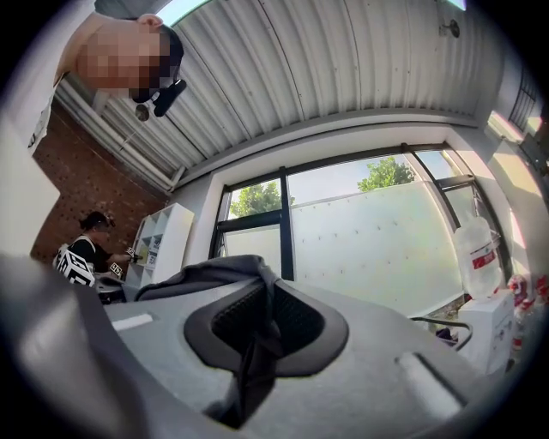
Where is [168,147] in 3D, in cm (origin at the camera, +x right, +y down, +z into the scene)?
(-150.1, -105.7, 151.4)

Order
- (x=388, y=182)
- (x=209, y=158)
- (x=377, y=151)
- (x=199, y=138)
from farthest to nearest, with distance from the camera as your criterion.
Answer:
(x=209, y=158) > (x=199, y=138) > (x=377, y=151) > (x=388, y=182)

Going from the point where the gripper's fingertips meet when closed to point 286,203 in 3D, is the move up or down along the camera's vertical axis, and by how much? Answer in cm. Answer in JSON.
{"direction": "up", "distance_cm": 19.5}

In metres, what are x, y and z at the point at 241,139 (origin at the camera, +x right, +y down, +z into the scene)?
(-0.363, -1.035, 1.547)

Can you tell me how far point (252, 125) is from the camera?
138.4 cm

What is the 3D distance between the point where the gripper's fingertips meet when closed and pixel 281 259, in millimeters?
1024

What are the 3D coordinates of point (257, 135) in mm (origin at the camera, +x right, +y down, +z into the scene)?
(-143, -1050, 1505)

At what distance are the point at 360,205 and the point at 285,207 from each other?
748 mm

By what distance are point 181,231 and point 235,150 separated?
1168 millimetres

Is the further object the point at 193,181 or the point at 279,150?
the point at 193,181

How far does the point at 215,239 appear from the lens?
58.80 inches

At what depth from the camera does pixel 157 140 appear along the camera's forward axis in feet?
4.529

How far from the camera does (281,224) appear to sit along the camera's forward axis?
1228 mm

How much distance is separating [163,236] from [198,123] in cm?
138.3

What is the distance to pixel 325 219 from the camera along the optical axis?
3.868 ft

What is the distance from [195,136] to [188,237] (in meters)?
1.334

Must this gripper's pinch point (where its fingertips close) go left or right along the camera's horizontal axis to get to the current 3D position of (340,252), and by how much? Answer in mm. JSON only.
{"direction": "right", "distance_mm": 611}

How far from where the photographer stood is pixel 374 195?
1.077m

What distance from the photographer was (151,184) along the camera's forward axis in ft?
5.600

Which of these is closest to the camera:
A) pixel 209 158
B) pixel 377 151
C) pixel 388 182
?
pixel 388 182

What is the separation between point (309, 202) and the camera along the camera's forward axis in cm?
132.7

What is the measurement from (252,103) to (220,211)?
1.361 metres

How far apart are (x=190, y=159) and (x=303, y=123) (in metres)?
1.745

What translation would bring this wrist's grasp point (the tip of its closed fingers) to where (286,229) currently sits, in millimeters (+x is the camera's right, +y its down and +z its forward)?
(172, 57, 1078)

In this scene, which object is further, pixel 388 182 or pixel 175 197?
pixel 175 197

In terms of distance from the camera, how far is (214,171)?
172.6 centimetres
